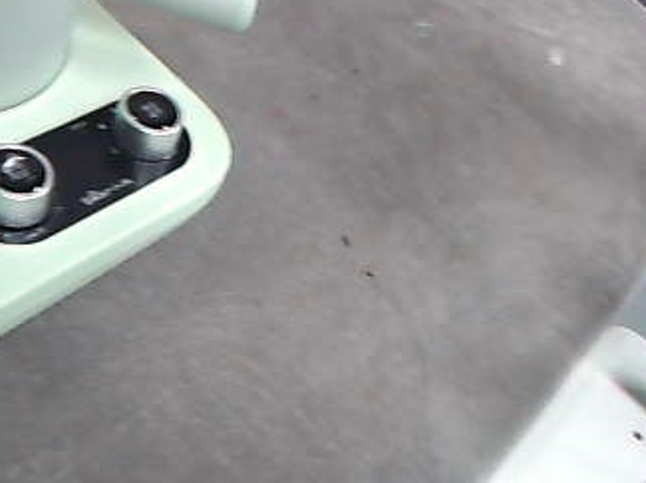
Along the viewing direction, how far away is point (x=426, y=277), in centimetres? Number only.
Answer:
56.3
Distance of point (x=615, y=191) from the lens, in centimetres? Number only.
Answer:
70.1
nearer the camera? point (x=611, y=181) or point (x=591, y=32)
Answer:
point (x=611, y=181)
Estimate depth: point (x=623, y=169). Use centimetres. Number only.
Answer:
72.2
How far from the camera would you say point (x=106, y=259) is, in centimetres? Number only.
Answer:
41.7
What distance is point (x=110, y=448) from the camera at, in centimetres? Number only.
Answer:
40.7
